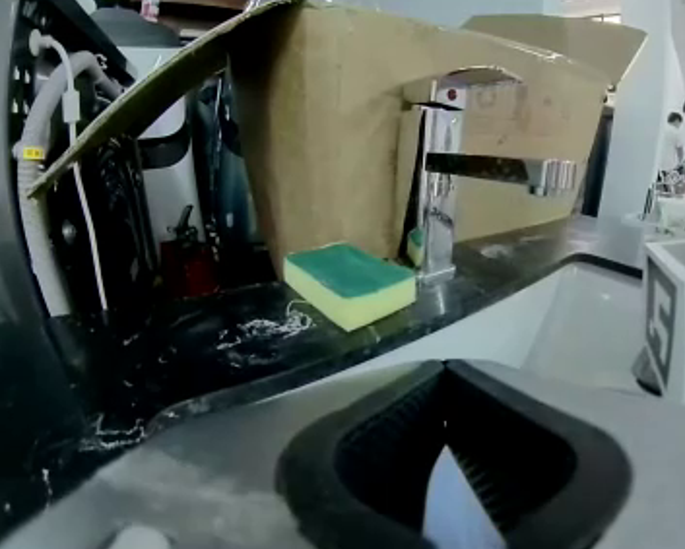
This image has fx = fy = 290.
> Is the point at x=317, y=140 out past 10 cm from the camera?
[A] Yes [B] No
A
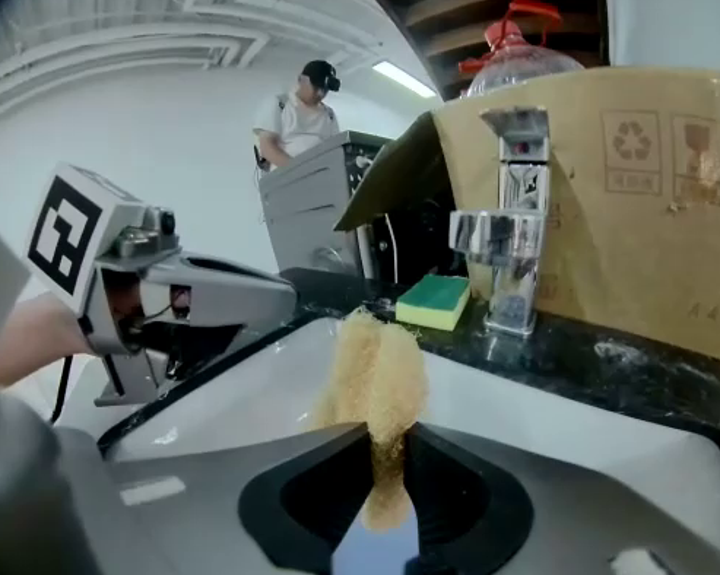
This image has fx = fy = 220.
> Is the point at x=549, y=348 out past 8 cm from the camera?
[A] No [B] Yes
B
